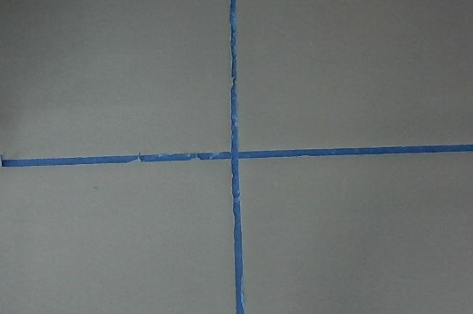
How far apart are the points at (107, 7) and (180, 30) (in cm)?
11.7
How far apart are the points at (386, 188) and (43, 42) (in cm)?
52.9
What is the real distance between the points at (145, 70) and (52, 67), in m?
0.13
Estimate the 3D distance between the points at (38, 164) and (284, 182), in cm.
32.6
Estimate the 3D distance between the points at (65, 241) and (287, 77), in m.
0.37
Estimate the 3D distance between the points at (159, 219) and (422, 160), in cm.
36.3
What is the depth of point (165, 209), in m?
0.80
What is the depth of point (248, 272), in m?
0.77
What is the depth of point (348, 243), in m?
0.79
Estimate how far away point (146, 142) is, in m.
0.84
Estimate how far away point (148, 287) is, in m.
0.76
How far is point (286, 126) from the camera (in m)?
0.85
